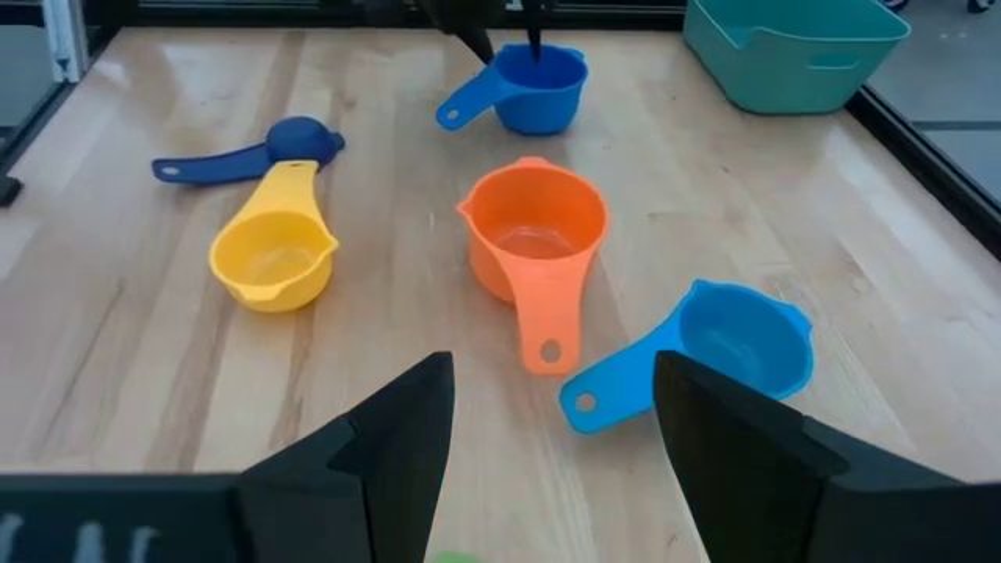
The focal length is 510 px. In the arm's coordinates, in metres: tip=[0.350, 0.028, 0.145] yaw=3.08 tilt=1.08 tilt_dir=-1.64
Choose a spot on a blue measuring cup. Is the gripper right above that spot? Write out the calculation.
Blue measuring cup: at (512, 86)
Spot straight below the gripper: (519, 552)
Error right in the picture ≈ -0.004 m
Error up in the picture ≈ 0.306 m
Picture right, in the arm's axes = (cos(yaw), sin(yaw)) = (cos(3.08), sin(3.08)) = (-0.998, 0.062)
Picture up, in the arm's axes = (-sin(yaw), cos(yaw)) = (-0.062, -0.998)
Move = error right × picture right + error up × picture up = -0.004 × (-0.998, 0.062) + 0.306 × (-0.062, -0.998) = (-0.015, -0.306) m
Goal = tip + move = (0.350, 0.028) + (-0.015, -0.306) = (0.335, -0.278) m
Distance to move = √((-0.015)² + (-0.306)²) = 0.306 m
Lined up (within 0.02 m)? 0.306 ≥ 0.02, so no
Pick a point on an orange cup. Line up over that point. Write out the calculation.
Orange cup: at (534, 210)
Spot straight below the gripper: (519, 552)
Error right in the picture ≈ 0.012 m
Error up in the picture ≈ 0.200 m
Picture right, in the arm's axes = (cos(yaw), sin(yaw)) = (cos(3.08), sin(3.08)) = (-0.998, 0.062)
Picture up, in the arm's axes = (-sin(yaw), cos(yaw)) = (-0.062, -0.998)
Move = error right × picture right + error up × picture up = 0.012 × (-0.998, 0.062) + 0.200 × (-0.062, -0.998) = (-0.024, -0.199) m
Goal = tip + move = (0.350, 0.028) + (-0.024, -0.199) = (0.326, -0.171) m
Distance to move = √((-0.024)² + (-0.199)²) = 0.200 m
Already lined up (within 0.02 m)? 0.200 ≥ 0.02, so no
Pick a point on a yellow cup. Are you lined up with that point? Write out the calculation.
Yellow cup: at (272, 249)
Spot straight below the gripper: (519, 552)
Error right in the picture ≈ -0.153 m
Error up in the picture ≈ 0.165 m
Picture right, in the arm's axes = (cos(yaw), sin(yaw)) = (cos(3.08), sin(3.08)) = (-0.998, 0.062)
Picture up, in the arm's axes = (-sin(yaw), cos(yaw)) = (-0.062, -0.998)
Move = error right × picture right + error up × picture up = -0.153 × (-0.998, 0.062) + 0.165 × (-0.062, -0.998) = (0.142, -0.174) m
Goal = tip + move = (0.350, 0.028) + (0.142, -0.174) = (0.492, -0.146) m
Distance to move = √(0.142² + (-0.174)²) = 0.225 m
Lined up (within 0.02 m)? 0.225 ≥ 0.02, so no
